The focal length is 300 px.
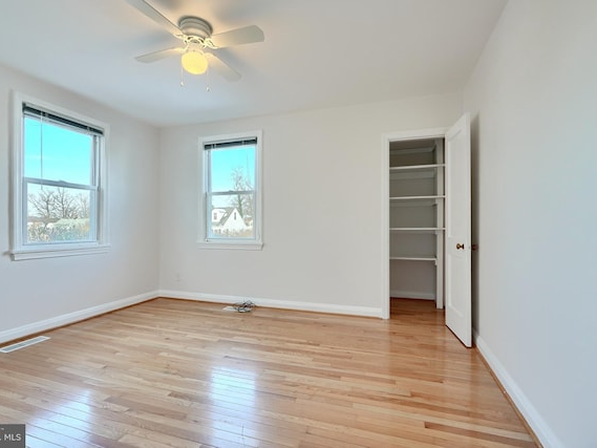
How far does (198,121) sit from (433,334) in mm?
4077

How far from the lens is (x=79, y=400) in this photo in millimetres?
1854

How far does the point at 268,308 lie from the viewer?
403 cm

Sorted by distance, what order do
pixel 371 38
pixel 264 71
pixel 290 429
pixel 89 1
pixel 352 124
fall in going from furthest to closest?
pixel 352 124 > pixel 264 71 > pixel 371 38 > pixel 89 1 > pixel 290 429

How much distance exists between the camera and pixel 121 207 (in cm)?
401

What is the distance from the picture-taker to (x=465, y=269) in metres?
2.82

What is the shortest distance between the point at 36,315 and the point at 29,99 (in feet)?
7.23

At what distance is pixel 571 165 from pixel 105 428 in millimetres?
2668

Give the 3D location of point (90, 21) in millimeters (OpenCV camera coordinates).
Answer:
(-1529, -1487, 2131)

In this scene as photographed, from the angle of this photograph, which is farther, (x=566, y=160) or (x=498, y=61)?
(x=498, y=61)

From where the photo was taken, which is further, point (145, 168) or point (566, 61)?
point (145, 168)

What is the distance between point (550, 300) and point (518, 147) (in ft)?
3.12

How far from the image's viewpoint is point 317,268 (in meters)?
3.90

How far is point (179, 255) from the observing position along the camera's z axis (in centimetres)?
454

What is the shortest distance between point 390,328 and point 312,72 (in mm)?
2786

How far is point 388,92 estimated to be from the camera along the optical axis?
11.2 feet

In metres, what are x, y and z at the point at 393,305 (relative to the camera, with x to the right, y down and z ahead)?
(1.33, 1.15, 4.21)

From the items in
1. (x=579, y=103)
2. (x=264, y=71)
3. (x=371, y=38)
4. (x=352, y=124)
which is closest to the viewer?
(x=579, y=103)

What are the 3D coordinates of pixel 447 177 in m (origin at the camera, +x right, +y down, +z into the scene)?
(1.62, -0.50, 3.31)

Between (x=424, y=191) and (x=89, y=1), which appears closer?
(x=89, y=1)

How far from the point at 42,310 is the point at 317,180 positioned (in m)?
3.40

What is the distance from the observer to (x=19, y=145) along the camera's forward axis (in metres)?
2.83

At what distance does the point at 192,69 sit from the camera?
7.17 feet
